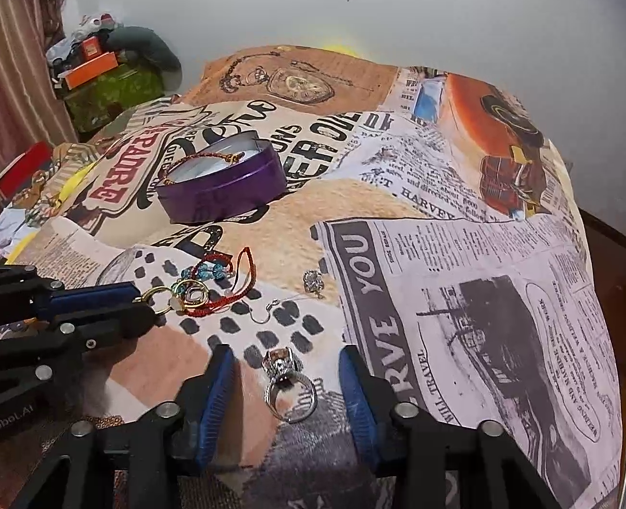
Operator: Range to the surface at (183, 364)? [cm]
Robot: 11.5 cm
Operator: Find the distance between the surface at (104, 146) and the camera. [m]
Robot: 0.802 m
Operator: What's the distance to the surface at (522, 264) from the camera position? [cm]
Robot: 19.6 cm
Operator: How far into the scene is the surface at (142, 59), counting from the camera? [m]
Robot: 1.161 m
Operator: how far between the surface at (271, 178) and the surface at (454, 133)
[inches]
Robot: 16.8 in
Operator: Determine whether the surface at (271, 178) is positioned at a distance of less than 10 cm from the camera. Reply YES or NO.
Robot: NO
